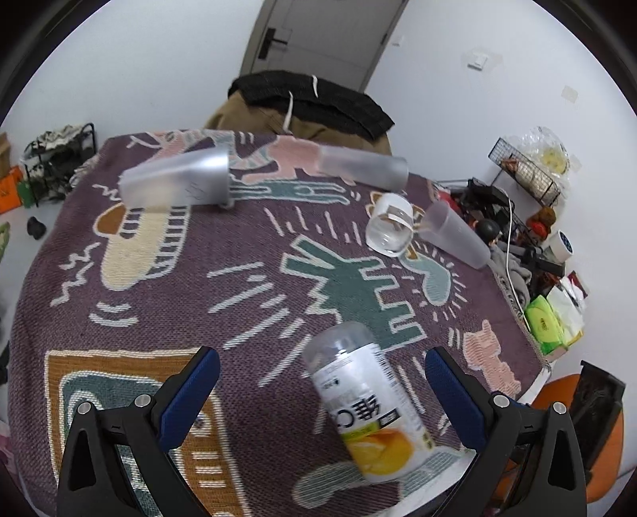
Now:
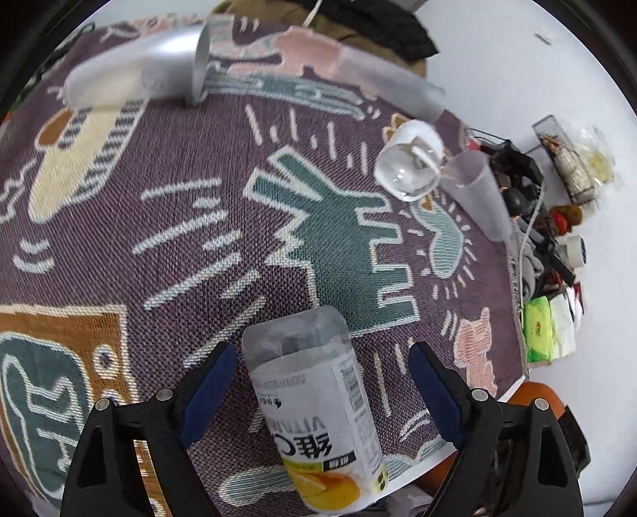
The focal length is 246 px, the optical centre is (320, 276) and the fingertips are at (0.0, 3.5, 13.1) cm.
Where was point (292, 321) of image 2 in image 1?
[333, 332]
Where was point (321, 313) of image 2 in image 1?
[353, 325]
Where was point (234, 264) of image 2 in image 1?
[285, 315]
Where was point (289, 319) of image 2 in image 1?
[331, 331]
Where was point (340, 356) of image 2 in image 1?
[372, 344]
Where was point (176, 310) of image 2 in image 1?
[248, 348]
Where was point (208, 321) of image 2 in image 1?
[273, 354]
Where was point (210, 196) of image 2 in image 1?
[258, 274]
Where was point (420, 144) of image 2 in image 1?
[394, 211]
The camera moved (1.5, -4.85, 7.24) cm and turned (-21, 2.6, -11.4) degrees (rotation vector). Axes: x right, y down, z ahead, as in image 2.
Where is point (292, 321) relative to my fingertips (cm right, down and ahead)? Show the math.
Same point in image 1: (333, 332)
Lens distortion: small
Without the rotation = (333, 332) rotated by (21, -2.6, 11.4) degrees = (319, 242)
Disparity in y = 242 - 321 = -79 px
Pixels from centre = 242 - 276 = -34 px
Depth = (focal length * move down - pixels from centre * move ahead) / disparity = (246 * (-4.85) - (-34) * 7.24) / (-79) = (-1193.1 - (-246.16)) / (-79) = -946.94 / (-79) = 12.0 cm
Right of the camera = (x - centre x) * depth / focal length = (292 - 320) * 12.0 / 246 = -1.4 cm
Down from the camera = (y - centre y) * depth / focal length = (321 - 276) * 12.0 / 246 = 2.2 cm
Offset = (right, down, depth) - fingertips = (-1.4, 2.2, 12.0) - (0.0, 3.5, 13.1) = (-1.4, -1.3, -1.1) cm
Is that point where the fingertips would close? maybe
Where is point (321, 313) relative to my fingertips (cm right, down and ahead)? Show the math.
Same point in image 1: (353, 325)
Lens distortion: small
Without the rotation = (353, 325) rotated by (21, -2.6, 11.4) degrees = (340, 239)
Disparity in y = 239 - 313 = -74 px
Pixels from centre = 239 - 276 = -37 px
Depth = (focal length * move down - pixels from centre * move ahead) / disparity = (246 * (-4.85) - (-37) * 7.24) / (-74) = (-1193.1 - (-267.88)) / (-74) = -925.22 / (-74) = 12.5 cm
Right of the camera = (x - centre x) * depth / focal length = (321 - 320) * 12.5 / 246 = 0.1 cm
Down from the camera = (y - centre y) * depth / focal length = (313 - 276) * 12.5 / 246 = 1.9 cm
Offset = (right, down, depth) - fingertips = (0.1, 1.9, 12.5) - (0.0, 3.5, 13.1) = (0.1, -1.6, -0.6) cm
Is that point where the fingertips would close? maybe
